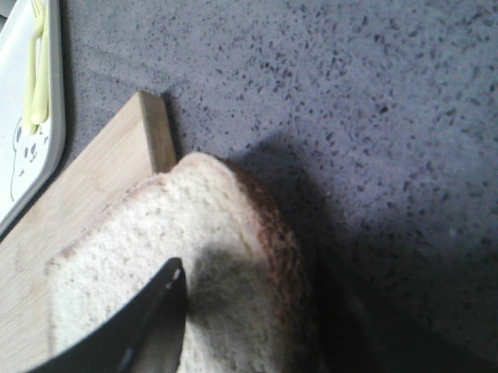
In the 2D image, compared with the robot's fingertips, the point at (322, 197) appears higher.
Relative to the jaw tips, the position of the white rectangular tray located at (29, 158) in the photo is higher.
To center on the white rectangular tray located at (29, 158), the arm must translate left.
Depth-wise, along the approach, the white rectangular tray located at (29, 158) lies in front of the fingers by 23.5 cm.
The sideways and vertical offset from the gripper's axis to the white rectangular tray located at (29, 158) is 20.1 cm left and 3.6 cm down.
